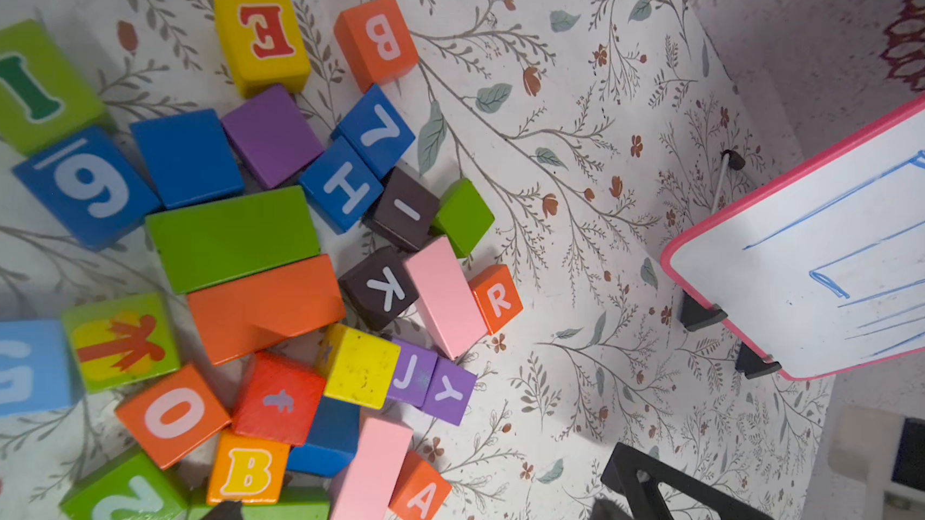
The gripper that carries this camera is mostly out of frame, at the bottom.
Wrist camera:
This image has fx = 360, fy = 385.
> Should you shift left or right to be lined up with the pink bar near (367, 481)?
left
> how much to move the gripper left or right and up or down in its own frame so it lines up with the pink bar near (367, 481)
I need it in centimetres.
Move 2.9cm left and 6.6cm down.
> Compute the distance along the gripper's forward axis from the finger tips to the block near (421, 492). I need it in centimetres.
Close to 7.5cm.
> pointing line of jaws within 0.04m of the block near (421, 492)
No
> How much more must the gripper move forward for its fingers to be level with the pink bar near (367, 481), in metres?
Around 0.066m forward.
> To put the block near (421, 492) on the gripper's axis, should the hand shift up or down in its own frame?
The gripper should go down.
